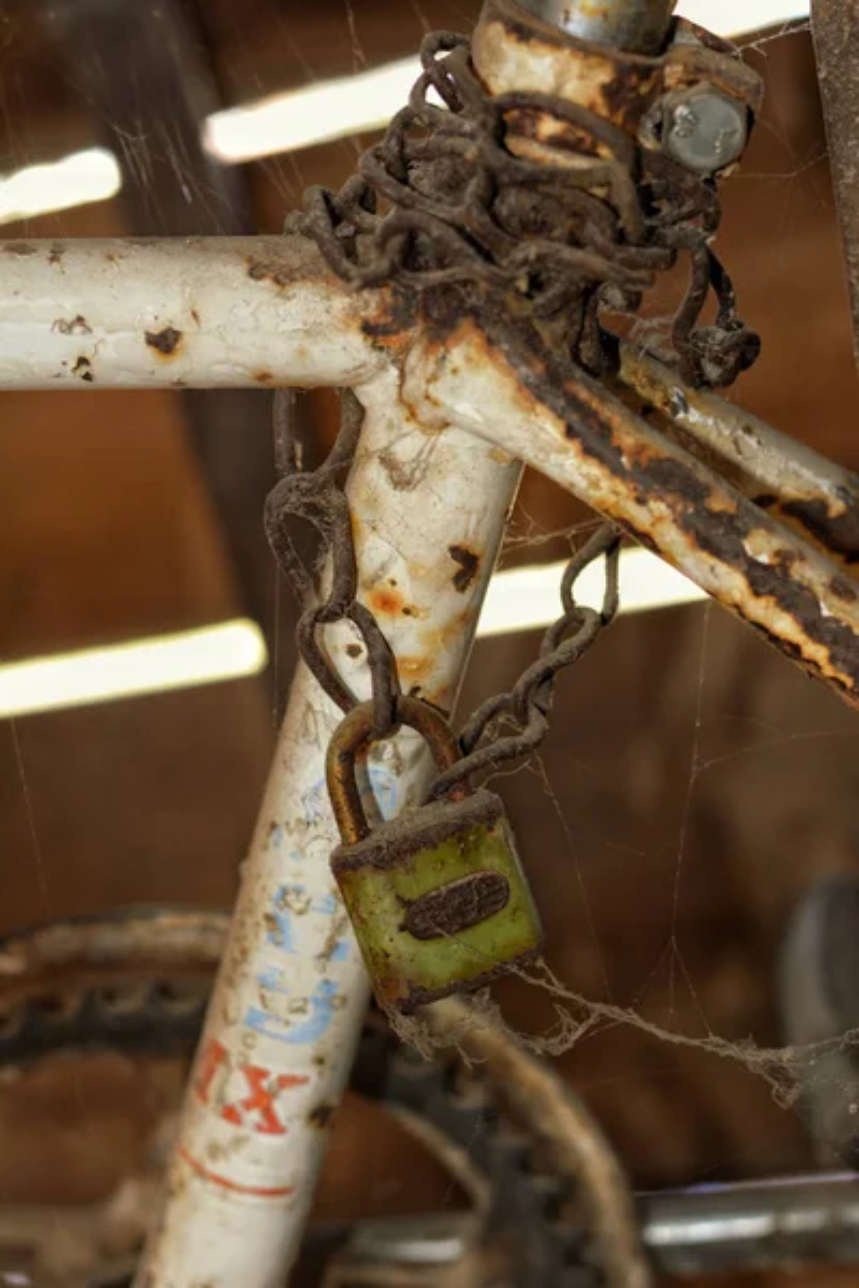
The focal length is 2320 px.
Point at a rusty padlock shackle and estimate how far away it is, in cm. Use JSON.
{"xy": [364, 739], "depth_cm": 45.9}
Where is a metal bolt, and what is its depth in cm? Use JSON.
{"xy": [705, 129], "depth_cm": 41.2}
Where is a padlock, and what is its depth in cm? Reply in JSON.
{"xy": [428, 876], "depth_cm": 45.0}
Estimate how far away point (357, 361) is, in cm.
44.0
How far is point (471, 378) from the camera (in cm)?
43.3
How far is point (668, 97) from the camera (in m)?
0.414
